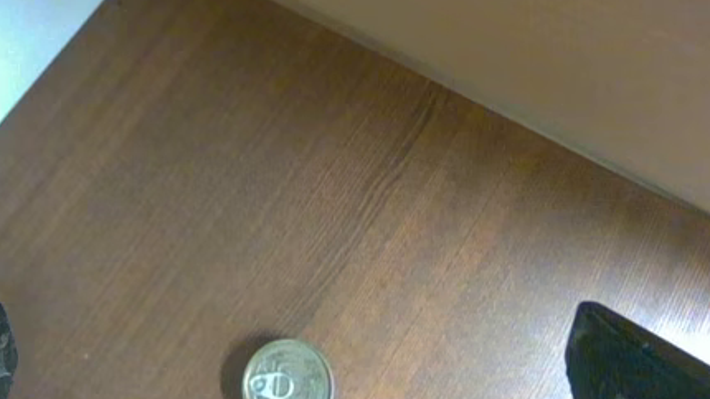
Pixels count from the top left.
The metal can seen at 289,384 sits 39.0 cm from the gripper's fingertips.
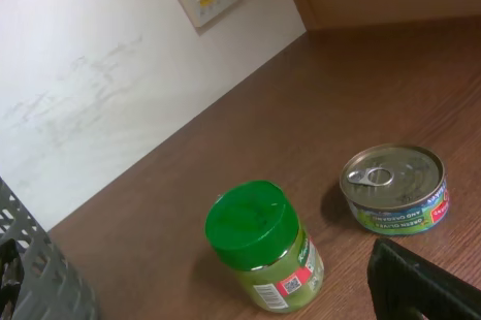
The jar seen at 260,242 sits 14.0 cm from the gripper's fingertips.
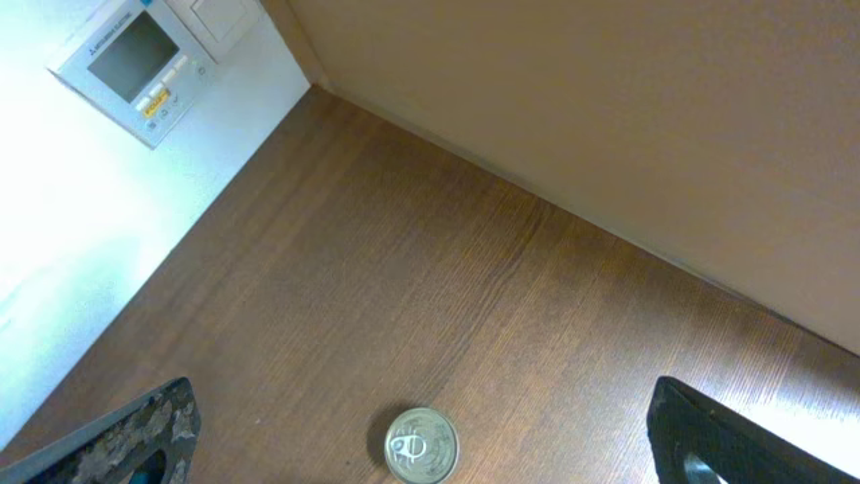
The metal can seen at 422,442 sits 38.9 cm from the gripper's fingertips.
